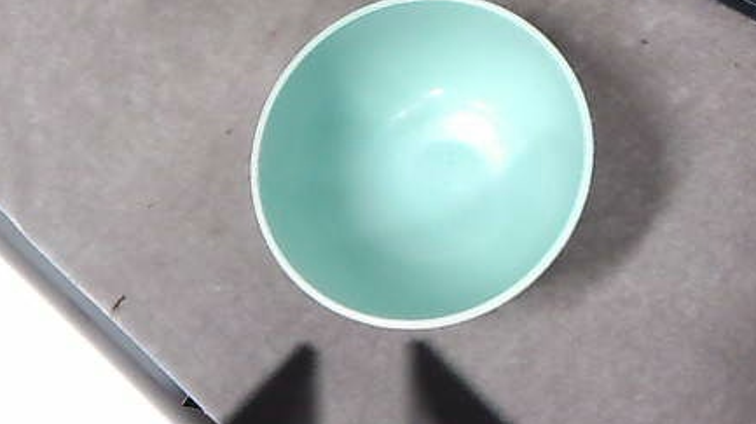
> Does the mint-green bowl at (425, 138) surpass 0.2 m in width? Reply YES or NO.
NO
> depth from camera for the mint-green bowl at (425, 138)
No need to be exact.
about 0.33 m
